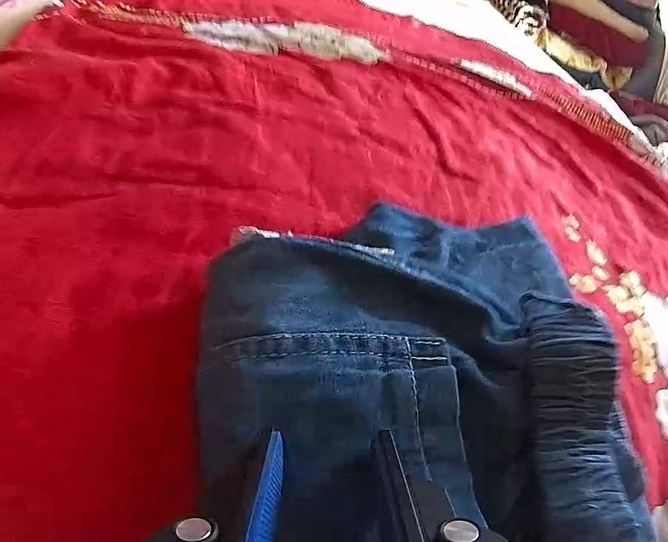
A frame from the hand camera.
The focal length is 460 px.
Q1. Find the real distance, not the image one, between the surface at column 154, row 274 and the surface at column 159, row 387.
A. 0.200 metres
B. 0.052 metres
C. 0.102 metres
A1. B

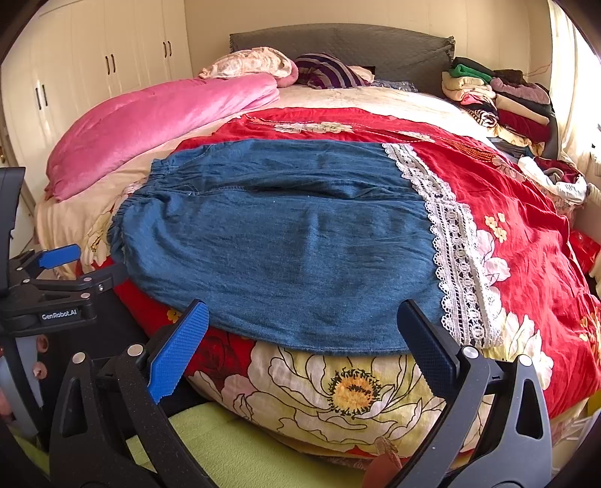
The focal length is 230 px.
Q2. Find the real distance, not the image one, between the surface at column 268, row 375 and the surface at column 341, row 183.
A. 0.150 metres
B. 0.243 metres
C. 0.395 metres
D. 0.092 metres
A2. B

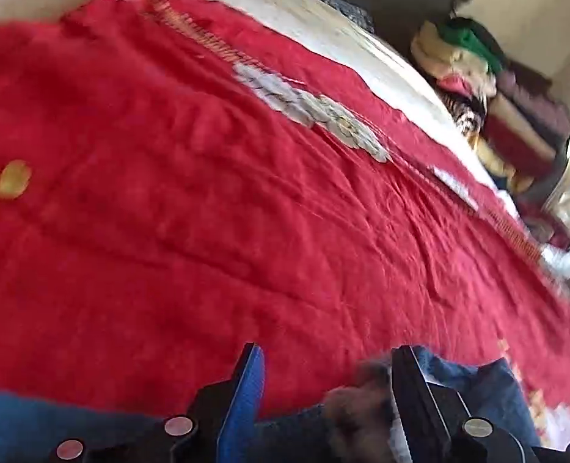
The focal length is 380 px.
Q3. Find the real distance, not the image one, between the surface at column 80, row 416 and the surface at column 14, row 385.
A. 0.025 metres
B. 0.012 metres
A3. A

